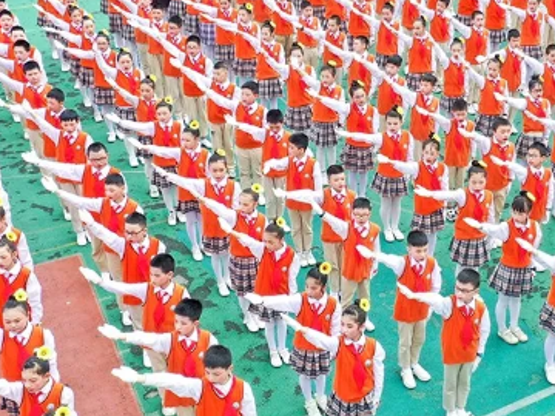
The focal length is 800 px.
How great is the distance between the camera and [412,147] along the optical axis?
9298 mm

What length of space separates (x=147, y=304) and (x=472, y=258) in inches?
116

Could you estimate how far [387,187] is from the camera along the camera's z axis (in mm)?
8005

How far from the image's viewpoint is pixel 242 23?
10632mm

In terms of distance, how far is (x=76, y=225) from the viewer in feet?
29.1

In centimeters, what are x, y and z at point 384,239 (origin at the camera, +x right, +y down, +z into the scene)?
(114, 34, 852)

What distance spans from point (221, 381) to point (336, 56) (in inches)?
250

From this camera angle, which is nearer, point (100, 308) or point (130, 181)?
point (100, 308)

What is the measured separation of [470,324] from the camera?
5.63 meters

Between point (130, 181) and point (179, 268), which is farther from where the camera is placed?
point (130, 181)

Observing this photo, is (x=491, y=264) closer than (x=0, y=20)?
Yes

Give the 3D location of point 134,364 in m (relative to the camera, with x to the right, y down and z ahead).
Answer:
(-1.20, 1.32, 7.08)

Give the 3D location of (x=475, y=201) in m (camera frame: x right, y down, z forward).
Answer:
(1.72, -0.06, 6.85)

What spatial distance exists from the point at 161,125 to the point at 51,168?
3.95 feet

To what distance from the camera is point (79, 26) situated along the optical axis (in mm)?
10748

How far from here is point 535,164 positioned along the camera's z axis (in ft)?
23.4

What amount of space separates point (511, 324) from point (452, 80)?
3857mm

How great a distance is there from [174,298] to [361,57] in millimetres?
5013

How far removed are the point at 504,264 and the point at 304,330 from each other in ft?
6.84

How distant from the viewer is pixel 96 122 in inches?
449

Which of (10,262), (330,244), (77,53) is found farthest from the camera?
(77,53)

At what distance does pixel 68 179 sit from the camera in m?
7.72

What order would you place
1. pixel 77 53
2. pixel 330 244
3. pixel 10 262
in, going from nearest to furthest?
pixel 10 262 < pixel 330 244 < pixel 77 53
